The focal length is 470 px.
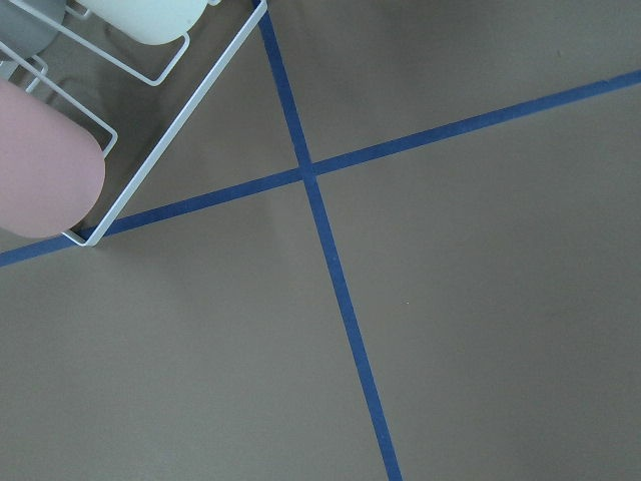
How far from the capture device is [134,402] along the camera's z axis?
0.349m

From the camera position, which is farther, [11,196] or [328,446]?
[328,446]

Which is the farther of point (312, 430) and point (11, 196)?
point (312, 430)

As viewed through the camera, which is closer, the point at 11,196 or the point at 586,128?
the point at 11,196

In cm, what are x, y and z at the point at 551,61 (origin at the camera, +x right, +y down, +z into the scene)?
(17.1, -13.5, 34.6)

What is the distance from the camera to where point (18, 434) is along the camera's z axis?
1.148ft

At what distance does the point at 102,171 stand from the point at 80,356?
0.150 meters

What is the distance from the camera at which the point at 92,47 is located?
1.079ft

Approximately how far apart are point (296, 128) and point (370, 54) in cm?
7.7

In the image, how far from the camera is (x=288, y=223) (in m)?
0.348

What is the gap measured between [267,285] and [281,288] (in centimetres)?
1.1

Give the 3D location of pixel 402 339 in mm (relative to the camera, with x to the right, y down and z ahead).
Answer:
(60, 71, 347)

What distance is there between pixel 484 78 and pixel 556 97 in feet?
0.182

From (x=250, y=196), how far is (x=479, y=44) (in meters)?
0.204

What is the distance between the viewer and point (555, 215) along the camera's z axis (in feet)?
1.134

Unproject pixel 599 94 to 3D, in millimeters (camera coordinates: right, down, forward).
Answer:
(207, -111, 345)

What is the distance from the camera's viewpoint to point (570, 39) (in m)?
0.346

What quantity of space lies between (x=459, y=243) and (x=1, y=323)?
349 millimetres

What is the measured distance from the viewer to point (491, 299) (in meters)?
0.346

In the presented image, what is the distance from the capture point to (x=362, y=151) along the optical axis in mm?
347

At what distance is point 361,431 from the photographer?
0.347 m
